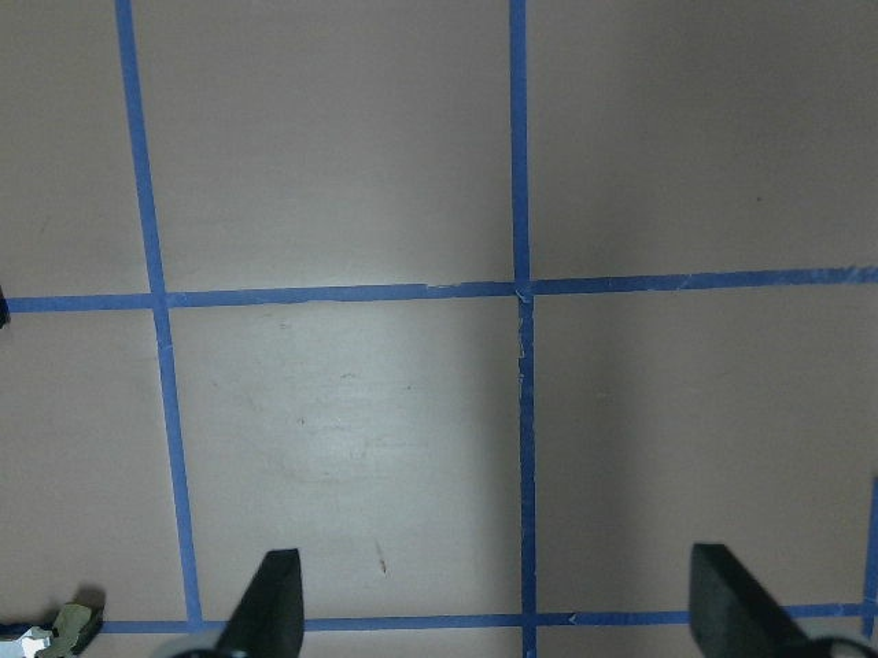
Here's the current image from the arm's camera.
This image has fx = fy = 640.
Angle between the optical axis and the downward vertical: 10°
